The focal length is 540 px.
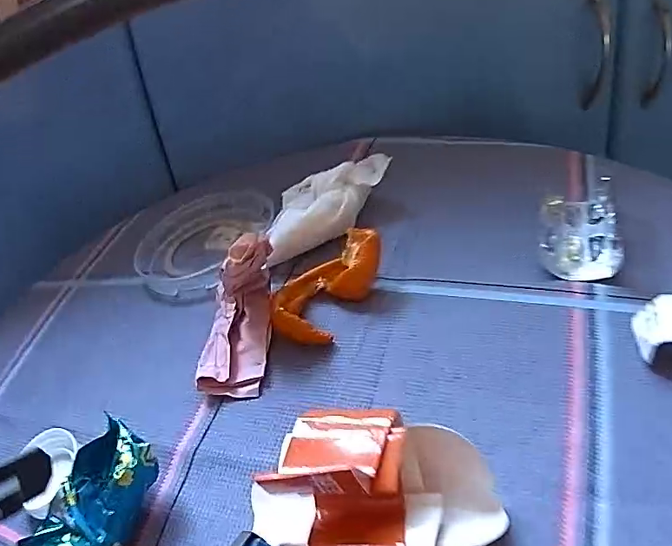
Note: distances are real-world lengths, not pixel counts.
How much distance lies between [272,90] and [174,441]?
0.860 ft

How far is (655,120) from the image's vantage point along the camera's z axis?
1.417 feet

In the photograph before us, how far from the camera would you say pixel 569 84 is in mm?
405

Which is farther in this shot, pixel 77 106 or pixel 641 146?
pixel 641 146

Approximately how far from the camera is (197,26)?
0.340m

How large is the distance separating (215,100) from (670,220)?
31.3 centimetres

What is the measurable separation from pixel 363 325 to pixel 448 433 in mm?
89

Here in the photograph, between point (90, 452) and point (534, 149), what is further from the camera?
point (534, 149)

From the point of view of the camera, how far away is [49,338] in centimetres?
29.3

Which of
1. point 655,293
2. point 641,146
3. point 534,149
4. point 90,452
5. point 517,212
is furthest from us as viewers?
point 641,146

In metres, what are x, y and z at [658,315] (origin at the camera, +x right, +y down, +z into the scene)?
(0.129, 0.013, 0.187)

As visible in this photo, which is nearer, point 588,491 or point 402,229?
point 588,491

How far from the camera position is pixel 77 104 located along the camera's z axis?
0.348 m

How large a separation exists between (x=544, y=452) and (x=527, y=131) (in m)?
0.333

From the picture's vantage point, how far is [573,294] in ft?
0.740

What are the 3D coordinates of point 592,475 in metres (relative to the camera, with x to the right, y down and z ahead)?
(0.085, 0.067, 0.155)

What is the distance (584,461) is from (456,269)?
11.9cm

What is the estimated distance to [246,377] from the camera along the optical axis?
0.730 ft

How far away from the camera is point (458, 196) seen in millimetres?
309

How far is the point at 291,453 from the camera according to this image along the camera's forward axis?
15.2 centimetres

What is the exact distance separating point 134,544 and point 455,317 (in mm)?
164

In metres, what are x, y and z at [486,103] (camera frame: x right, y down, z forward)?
(0.113, -0.141, 0.408)

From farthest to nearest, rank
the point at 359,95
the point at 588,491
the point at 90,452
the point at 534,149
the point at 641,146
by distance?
the point at 641,146, the point at 359,95, the point at 534,149, the point at 90,452, the point at 588,491
